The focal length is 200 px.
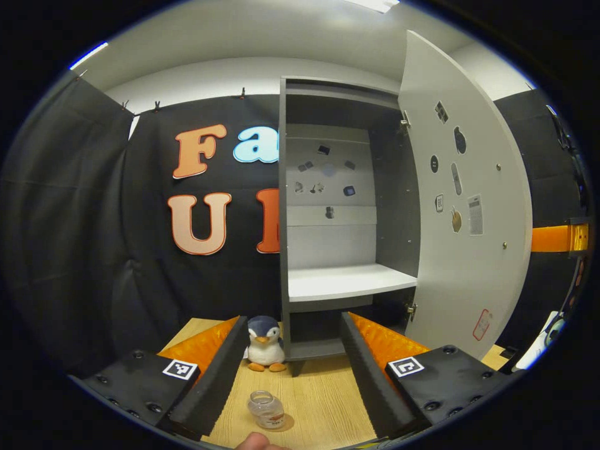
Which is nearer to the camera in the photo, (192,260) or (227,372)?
(227,372)

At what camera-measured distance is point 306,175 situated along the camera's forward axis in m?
0.698

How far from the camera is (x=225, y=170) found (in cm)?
83.7

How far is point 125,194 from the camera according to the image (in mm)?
691

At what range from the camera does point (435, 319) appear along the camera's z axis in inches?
13.53

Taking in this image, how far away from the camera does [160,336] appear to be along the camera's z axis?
715 mm

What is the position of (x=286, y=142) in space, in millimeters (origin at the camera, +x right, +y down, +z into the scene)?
(-48, -353, 697)

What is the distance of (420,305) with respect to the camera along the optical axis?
415mm

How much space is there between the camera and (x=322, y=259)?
68.7cm

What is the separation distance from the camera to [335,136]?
0.720 meters

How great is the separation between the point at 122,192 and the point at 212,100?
0.748m

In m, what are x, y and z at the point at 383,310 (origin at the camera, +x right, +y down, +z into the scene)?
(0.304, 0.347, 0.616)

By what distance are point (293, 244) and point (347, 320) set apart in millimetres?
546

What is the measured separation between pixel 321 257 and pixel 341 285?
22.6cm

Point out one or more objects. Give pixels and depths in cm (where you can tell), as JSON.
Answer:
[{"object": "toy penguin", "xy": [265, 344], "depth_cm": 46.8}, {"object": "wooden bench", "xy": [324, 394]}, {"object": "small clear bottle", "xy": [266, 409]}, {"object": "grey cabinet", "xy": [342, 250], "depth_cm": 69.6}]

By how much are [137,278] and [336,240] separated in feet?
3.107

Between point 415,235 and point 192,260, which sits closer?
point 415,235

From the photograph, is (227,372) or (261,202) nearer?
(227,372)
